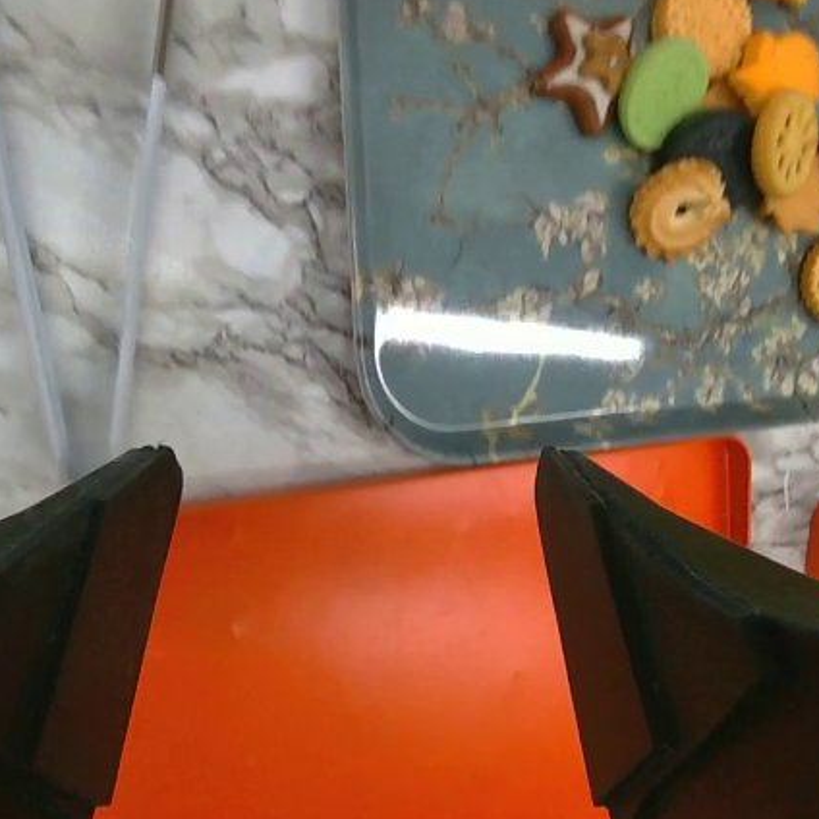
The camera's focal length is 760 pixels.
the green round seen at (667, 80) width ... 4 centimeters
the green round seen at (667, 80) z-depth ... 31 centimeters
